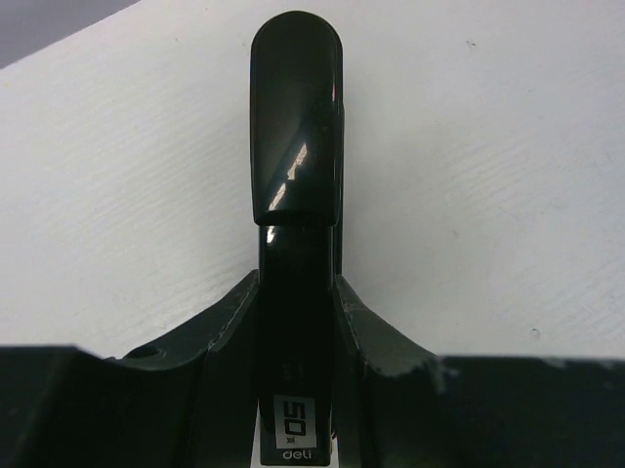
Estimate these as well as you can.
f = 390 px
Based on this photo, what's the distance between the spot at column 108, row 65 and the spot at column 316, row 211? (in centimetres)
Just about 12.8 cm.
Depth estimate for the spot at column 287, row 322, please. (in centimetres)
The depth is 11.9 cm.
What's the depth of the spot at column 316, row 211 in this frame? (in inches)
The spot at column 316, row 211 sits about 4.5 in away.
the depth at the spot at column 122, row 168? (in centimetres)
16.6 cm, roughly.
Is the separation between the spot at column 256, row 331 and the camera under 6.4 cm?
no
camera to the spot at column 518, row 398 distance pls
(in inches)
Depth: 1.2 in.
